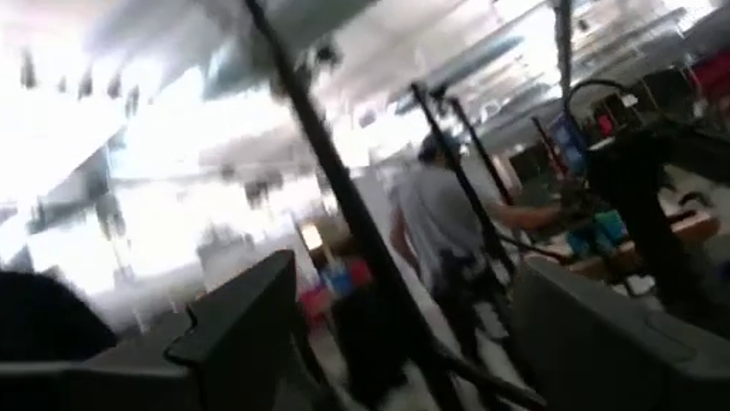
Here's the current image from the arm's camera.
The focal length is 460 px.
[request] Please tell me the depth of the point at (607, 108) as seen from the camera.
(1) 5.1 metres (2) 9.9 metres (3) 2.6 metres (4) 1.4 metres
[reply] (1)
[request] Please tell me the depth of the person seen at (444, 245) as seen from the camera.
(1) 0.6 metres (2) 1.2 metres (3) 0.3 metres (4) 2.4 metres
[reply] (4)
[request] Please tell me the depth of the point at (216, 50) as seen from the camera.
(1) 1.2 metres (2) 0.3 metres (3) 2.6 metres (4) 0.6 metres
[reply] (3)
